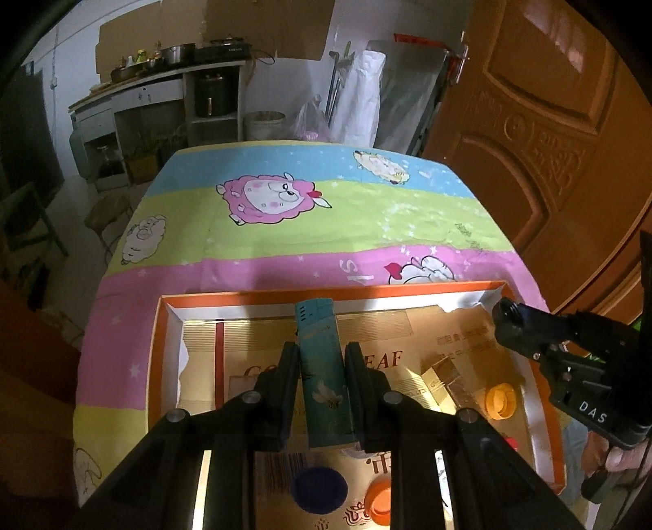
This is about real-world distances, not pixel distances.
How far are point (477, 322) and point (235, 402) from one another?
0.217 metres

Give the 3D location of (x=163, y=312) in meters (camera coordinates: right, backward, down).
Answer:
(-0.105, -0.139, 0.018)

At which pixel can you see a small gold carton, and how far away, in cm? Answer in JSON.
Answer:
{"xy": [444, 379], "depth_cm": 14.6}

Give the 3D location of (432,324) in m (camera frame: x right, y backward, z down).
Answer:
(0.092, -0.196, 0.033)

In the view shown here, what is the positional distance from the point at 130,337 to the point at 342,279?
183 mm

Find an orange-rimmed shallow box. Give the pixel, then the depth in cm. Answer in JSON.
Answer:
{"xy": [245, 296], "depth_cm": 15.5}

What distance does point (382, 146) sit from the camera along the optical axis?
4.373 ft

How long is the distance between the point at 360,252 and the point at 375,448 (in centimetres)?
18.8

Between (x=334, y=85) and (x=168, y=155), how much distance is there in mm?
1200

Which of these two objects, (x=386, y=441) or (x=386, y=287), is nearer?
(x=386, y=441)

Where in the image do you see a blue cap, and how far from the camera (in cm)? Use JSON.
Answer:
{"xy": [320, 493], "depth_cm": 10.0}

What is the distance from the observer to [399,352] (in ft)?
0.580

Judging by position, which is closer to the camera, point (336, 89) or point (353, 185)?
point (353, 185)

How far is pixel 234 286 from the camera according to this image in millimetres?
192

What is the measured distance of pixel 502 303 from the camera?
149 mm

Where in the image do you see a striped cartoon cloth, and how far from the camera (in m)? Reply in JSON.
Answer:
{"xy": [326, 228], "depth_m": 0.250}

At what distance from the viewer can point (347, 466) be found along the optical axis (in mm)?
122

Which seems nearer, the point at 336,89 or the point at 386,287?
the point at 386,287

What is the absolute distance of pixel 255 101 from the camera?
1390mm

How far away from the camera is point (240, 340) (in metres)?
0.165

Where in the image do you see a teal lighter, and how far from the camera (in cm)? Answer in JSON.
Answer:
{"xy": [317, 326], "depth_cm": 12.9}

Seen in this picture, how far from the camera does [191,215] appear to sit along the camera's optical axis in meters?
0.237

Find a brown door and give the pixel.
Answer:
(550, 143)
